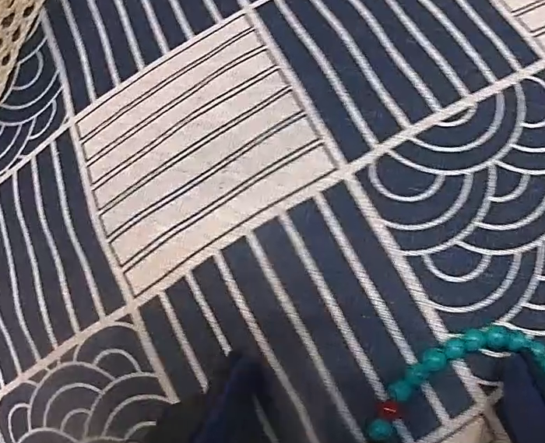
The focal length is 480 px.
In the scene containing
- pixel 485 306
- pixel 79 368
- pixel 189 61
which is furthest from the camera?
pixel 189 61

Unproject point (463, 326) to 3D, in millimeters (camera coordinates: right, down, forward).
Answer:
(49, 27, 114)

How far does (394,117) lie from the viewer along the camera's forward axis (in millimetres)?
136

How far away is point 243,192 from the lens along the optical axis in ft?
0.460

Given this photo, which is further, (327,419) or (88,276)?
(88,276)

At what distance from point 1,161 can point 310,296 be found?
138 millimetres

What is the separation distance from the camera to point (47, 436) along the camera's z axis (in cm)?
13.6

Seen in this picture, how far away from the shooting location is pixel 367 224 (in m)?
0.129

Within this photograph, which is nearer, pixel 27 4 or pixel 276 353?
pixel 276 353

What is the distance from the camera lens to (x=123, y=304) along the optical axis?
5.52 inches

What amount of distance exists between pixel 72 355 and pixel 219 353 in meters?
0.052

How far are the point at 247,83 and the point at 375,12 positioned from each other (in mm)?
50

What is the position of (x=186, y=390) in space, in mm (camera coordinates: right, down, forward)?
(-25, 46, 127)

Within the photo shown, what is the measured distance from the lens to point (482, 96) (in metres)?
0.131

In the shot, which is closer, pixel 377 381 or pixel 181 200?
pixel 377 381

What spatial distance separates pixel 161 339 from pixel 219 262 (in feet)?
0.092

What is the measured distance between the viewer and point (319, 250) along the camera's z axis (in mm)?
130

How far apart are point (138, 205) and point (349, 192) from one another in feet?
0.217

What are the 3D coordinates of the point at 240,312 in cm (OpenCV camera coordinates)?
(-0.9, 2.5, 13.0)

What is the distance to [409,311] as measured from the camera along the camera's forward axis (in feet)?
0.391

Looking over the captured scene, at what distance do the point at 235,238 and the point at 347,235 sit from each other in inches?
1.25

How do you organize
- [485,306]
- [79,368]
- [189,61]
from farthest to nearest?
1. [189,61]
2. [79,368]
3. [485,306]

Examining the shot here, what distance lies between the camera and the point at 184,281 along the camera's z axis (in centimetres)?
13.7
